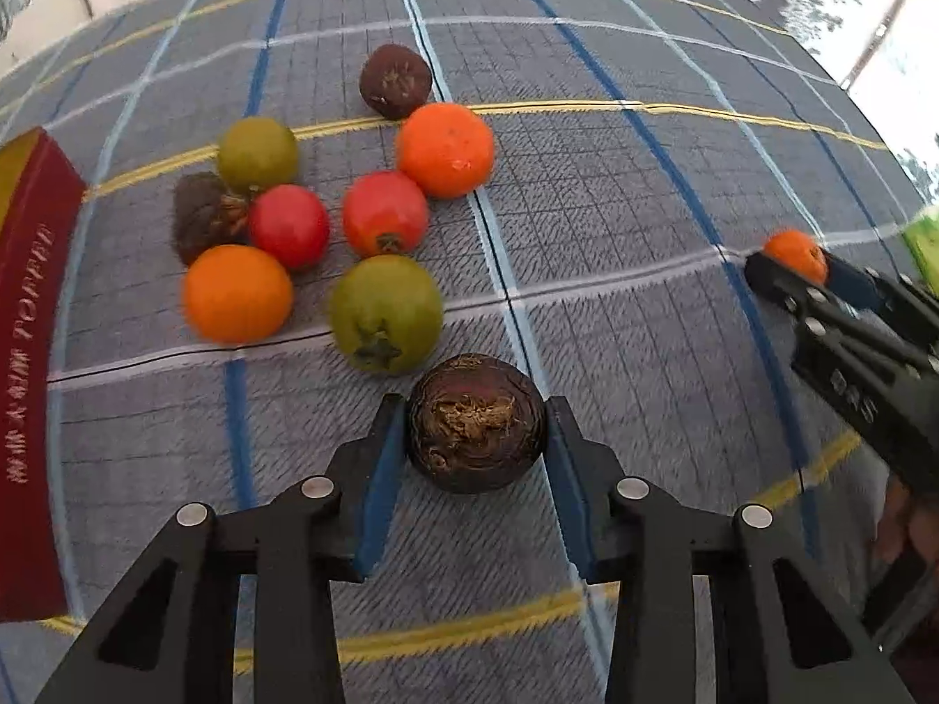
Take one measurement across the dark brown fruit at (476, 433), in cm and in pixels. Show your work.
Actual size ≈ 3.9 cm
Opposite edges: (476, 353), (476, 494)
Apparent size = 494 - 353 = 141 px
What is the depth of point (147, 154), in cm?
17.7
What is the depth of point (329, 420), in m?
0.131
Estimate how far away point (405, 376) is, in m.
0.141
